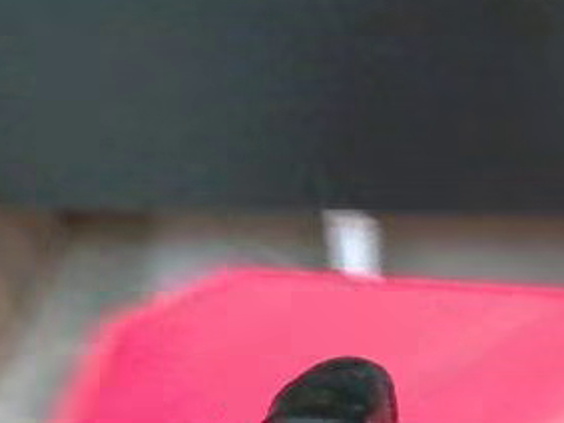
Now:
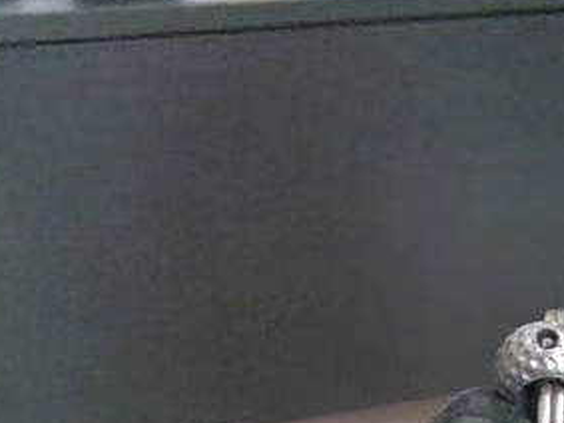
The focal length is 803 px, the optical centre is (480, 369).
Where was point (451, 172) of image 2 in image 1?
out of view
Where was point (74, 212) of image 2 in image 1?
out of view
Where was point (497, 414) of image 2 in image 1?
on the gripper
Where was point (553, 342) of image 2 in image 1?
moved
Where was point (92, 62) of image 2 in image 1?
out of view
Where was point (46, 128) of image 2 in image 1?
out of view
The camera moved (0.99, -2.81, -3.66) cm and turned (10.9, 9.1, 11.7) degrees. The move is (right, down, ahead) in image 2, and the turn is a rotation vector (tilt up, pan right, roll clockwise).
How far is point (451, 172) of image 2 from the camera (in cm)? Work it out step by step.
Same point in image 1: out of view, so can't triangulate
Depth ≈ 59.3 cm
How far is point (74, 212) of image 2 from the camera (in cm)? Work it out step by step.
Same point in image 1: out of view, so can't triangulate
Depth ≈ 52.9 cm
